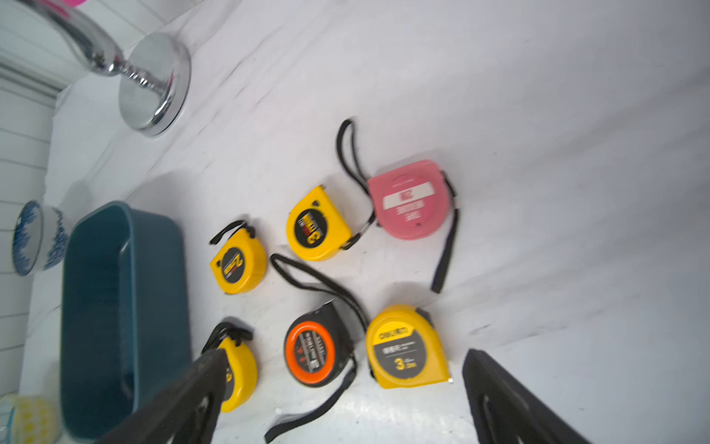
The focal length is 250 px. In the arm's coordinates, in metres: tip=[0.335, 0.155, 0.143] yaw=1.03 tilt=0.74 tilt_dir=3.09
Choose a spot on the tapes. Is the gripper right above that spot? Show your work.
Tapes: pixel (407, 345)
Going straight down, the gripper lands at: (401, 317)
Error right in the image: about 0.005 m
Error up in the image: about -0.019 m
Image right, in the arm's axes = (cos(yaw), sin(yaw)) = (cos(1.03), sin(1.03)) = (0.515, 0.857)
Image up, in the arm's axes = (-sin(yaw), cos(yaw)) = (-0.857, 0.515)
Move = error right * image right + error up * image up = 0.005 * (0.515, 0.857) + (-0.019) * (-0.857, 0.515) = (0.019, -0.006) m
Goal = tip + move = (0.335, 0.155) + (0.019, -0.006) = (0.354, 0.149) m
Distance to move = sqrt(0.019^2 + (-0.006)^2) = 0.01992 m
Lined up (within 0.02 m)? 0.01992 < 0.02, so yes
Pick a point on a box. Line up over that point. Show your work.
Box: pixel (96, 307)
Going straight down, the gripper lands at: (401, 317)
Error right in the image: about -0.421 m
Error up in the image: about -0.018 m (measured parallel to the ground, though from here the point appears above the landing spot)
Image right, in the arm's axes = (cos(yaw), sin(yaw)) = (cos(1.03), sin(1.03)) = (0.515, 0.857)
Image up, in the arm's axes = (-sin(yaw), cos(yaw)) = (-0.857, 0.515)
Move = error right * image right + error up * image up = -0.421 * (0.515, 0.857) + (-0.018) * (-0.857, 0.515) = (-0.201, -0.370) m
Goal = tip + move = (0.335, 0.155) + (-0.201, -0.370) = (0.134, -0.215) m
Distance to move = sqrt((-0.201)^2 + (-0.370)^2) = 0.421 m
Lined up already (within 0.02 m)? 0.421 >= 0.02, so no
